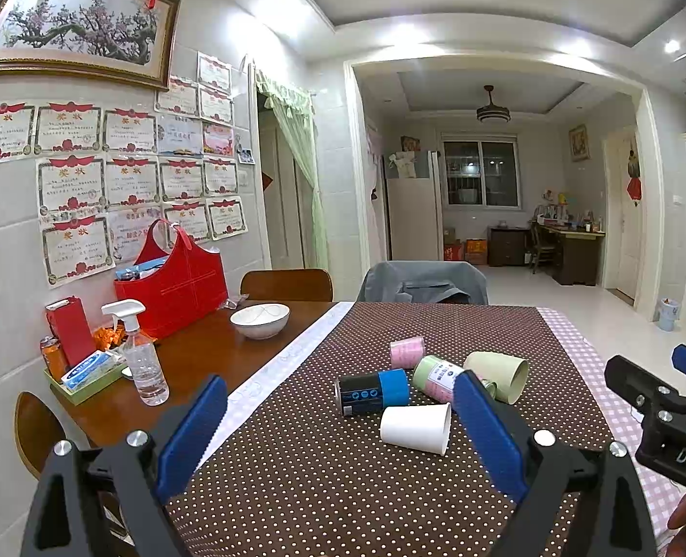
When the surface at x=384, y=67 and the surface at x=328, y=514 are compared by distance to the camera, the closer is the surface at x=328, y=514.
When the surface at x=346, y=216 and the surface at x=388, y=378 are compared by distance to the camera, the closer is the surface at x=388, y=378.
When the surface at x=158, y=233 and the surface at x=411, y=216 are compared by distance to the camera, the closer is the surface at x=158, y=233.
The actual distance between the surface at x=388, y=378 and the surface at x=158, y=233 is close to 3.3 ft.
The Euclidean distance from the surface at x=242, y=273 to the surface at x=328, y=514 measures 4.7 ft.
